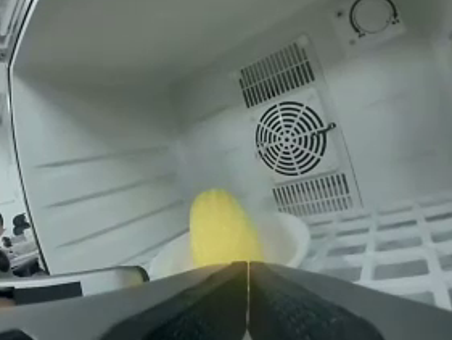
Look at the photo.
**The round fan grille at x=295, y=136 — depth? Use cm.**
Its depth is about 25.7 centimetres.

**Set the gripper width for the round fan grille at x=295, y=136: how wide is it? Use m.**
My estimate is 0.081 metres.

